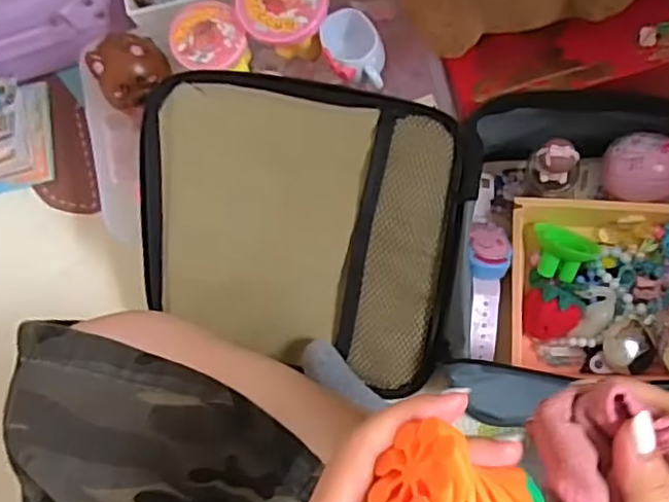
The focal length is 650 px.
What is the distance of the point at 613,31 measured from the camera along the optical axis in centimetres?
48.4

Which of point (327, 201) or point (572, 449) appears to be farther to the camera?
point (327, 201)

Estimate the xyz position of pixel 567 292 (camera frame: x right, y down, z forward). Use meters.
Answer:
(0.179, 0.031, 0.473)

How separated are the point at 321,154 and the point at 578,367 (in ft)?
0.842

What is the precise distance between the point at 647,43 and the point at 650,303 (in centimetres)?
19.9

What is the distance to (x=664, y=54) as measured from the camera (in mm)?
473

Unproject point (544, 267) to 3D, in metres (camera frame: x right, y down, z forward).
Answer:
(0.168, 0.013, 0.495)

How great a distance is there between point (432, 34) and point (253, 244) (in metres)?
0.203

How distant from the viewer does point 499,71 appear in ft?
1.638

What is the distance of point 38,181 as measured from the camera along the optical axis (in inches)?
25.73

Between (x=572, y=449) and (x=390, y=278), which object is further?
(x=390, y=278)

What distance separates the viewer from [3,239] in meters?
0.650

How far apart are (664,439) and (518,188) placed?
34.8cm

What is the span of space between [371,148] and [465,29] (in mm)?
107

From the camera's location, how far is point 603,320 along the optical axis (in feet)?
1.565

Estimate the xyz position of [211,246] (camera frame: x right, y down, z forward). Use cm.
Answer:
(-8.7, -0.1, 53.0)

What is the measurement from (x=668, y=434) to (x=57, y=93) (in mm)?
631

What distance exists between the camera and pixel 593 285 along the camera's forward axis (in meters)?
0.486

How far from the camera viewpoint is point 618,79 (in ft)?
1.585

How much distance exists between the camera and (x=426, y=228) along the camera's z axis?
499 mm
